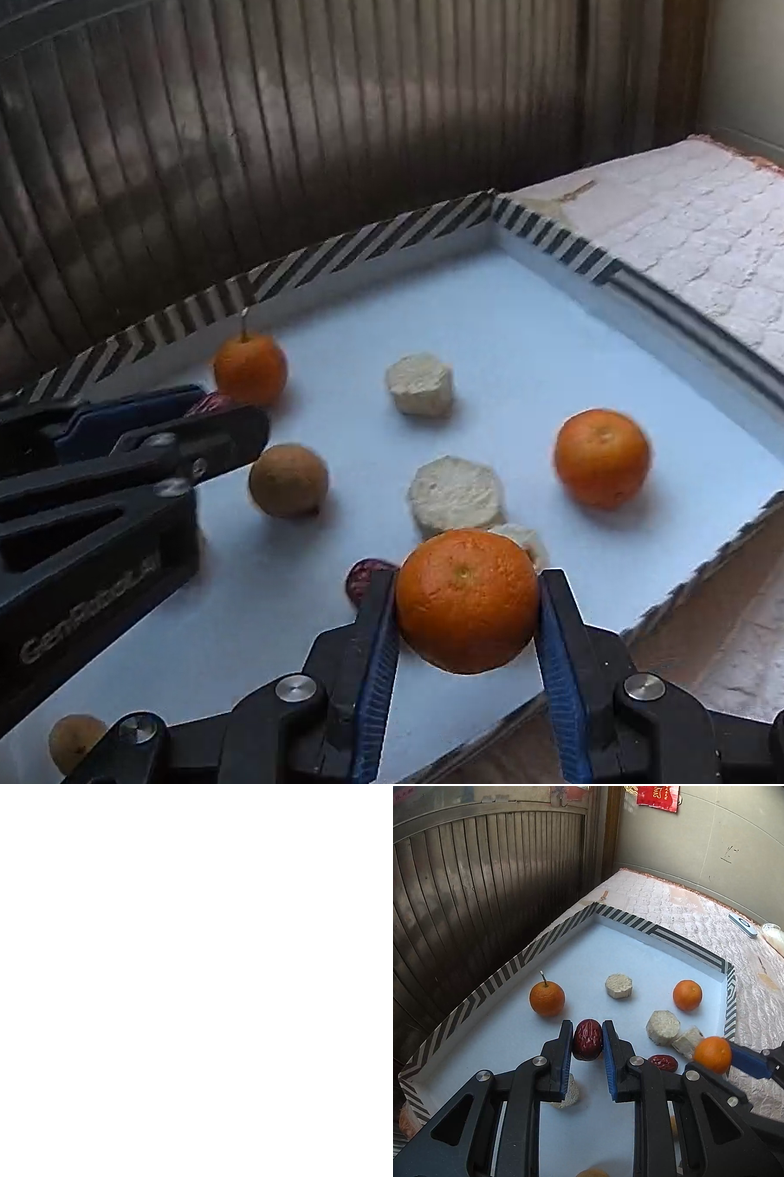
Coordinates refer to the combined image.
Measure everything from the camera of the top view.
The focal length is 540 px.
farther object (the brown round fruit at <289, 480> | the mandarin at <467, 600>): the brown round fruit
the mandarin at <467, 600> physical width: 3.0 centimetres
